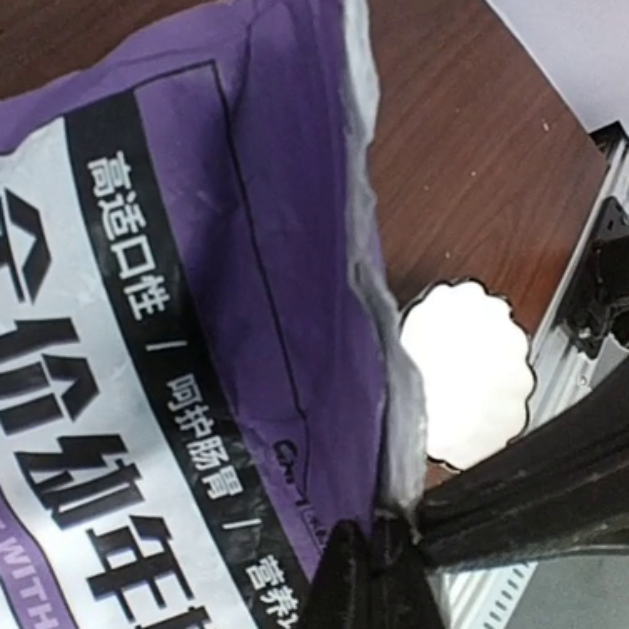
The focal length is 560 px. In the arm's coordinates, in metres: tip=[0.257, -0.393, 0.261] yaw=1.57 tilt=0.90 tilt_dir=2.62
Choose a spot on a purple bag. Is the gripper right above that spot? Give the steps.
Purple bag: at (112, 364)
Spot straight below the gripper: (369, 547)
Offset right in the image ≈ -0.042 m
Offset up in the image ≈ 0.033 m
Image right, in the arm's axes = (cos(yaw), sin(yaw)) = (cos(1.57), sin(1.57)) = (0.001, 1.000)
Image up, in the arm's axes = (-sin(yaw), cos(yaw)) = (-1.000, 0.001)
Move = offset right · image right + offset up · image up = -0.042 · (0.001, 1.000) + 0.033 · (-1.000, 0.001) = (-0.033, -0.042) m
Target = tip + move = (0.257, -0.393) + (-0.033, -0.042) = (0.224, -0.435) m
Distance to move = √((-0.033)² + (-0.042)²) = 0.053 m
Lined up (within 0.02 m)? 0.053 ≥ 0.02, so no
